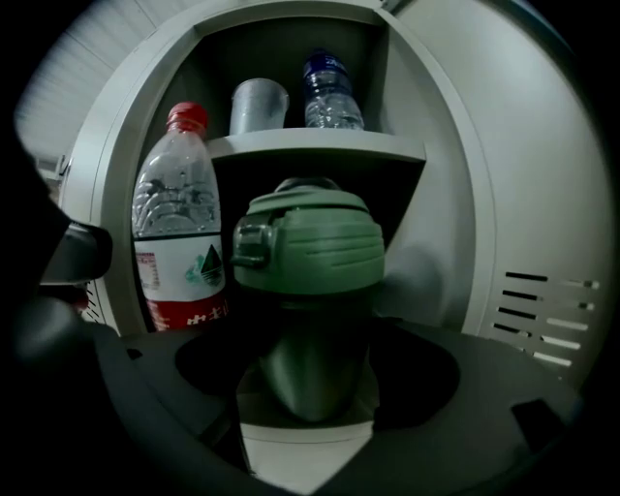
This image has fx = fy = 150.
**what is distance between the point at (364, 137) and the point at (307, 110)
Use m. No need to be exact.**
0.09m.

**Distance of the point at (337, 140) from the lens? Use m. No need to be exact.**
0.10m.

**What's the z-distance of the point at (248, 141) from the camera? Use m. No need to be exact.**
0.10m.

**Let me know the depth of the point at (347, 125). Use m. No need to be exact.**
0.12m.

**quick q: the point at (411, 151) under 0.074m from the cam?**
No.

**What's the distance between the point at (418, 296) and the point at (411, 151)? Use m. No need to be exact.**
0.14m.

**What's the distance to the point at (307, 110) from the camera position? Use m. No need to be exact.**
0.13m.

